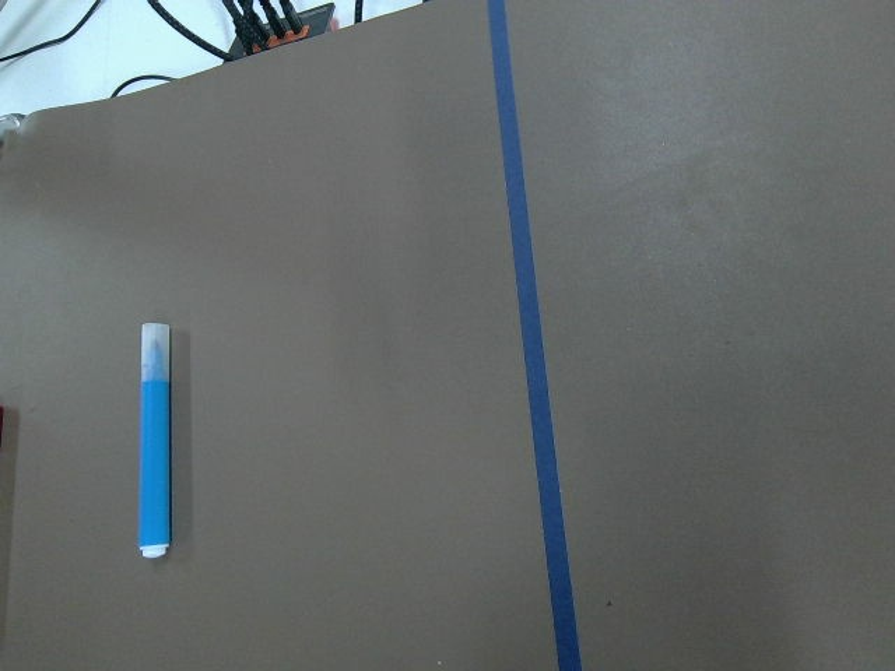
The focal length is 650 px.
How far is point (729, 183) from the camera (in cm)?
31.6
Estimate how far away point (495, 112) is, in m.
0.36
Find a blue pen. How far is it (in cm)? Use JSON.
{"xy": [154, 531], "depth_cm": 35.5}
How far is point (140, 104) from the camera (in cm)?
44.5
